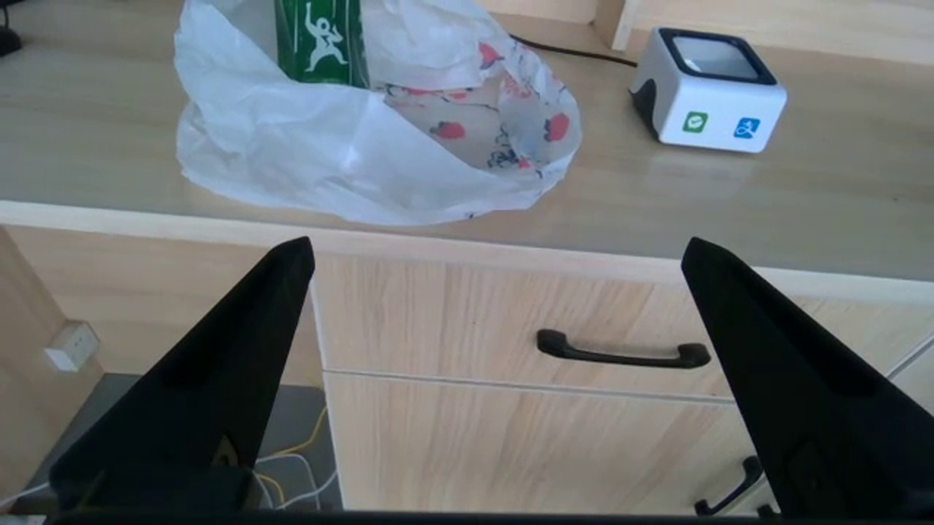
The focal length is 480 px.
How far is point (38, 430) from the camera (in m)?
1.00
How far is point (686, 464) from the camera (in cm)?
47.3
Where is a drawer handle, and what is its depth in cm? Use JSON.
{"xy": [692, 358], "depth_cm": 34.6}
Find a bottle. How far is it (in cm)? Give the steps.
Position in the image: (318, 26)
Endpoints: (278, 44), (362, 44)
Size in the image = 362 - 278 = 84 px
Physical size ≈ 5.8 cm
Depth = focal length · physical size / size in the image = 480 · 5.8 / 84 = 33.1 cm
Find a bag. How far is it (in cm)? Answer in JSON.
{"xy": [377, 158], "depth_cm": 22.6}
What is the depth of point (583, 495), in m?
0.52
